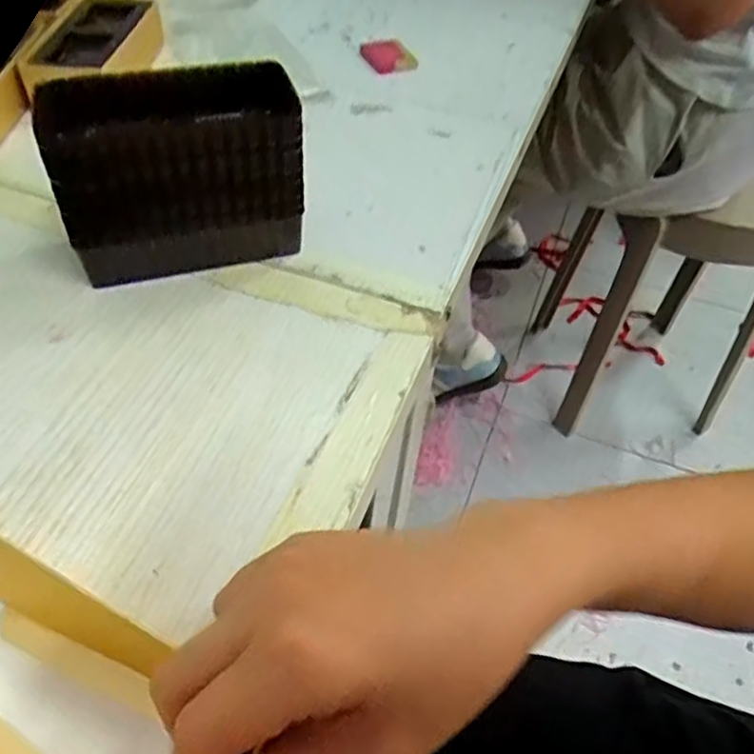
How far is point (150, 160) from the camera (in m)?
0.317
